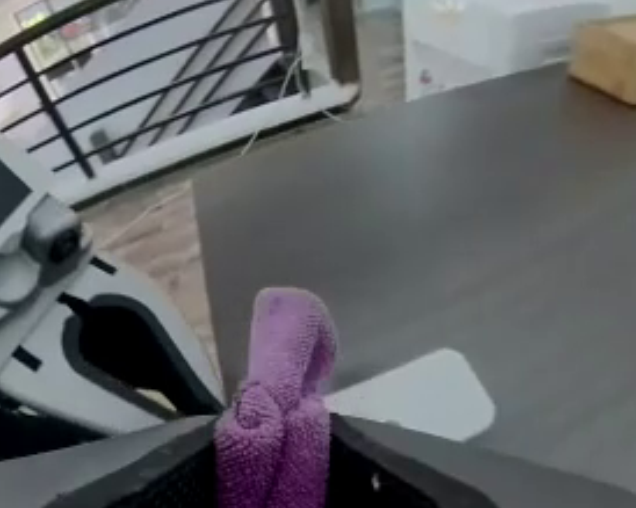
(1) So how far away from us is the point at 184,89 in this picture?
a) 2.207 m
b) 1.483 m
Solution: a)
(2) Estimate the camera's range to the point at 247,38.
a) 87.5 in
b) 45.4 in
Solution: a)
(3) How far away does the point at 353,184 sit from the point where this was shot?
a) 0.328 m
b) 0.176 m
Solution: a)
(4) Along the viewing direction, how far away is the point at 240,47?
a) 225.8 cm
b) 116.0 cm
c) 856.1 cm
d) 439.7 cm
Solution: a)
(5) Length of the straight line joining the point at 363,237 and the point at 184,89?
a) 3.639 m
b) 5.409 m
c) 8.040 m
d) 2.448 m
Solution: d)
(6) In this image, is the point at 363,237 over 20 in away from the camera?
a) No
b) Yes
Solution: a)
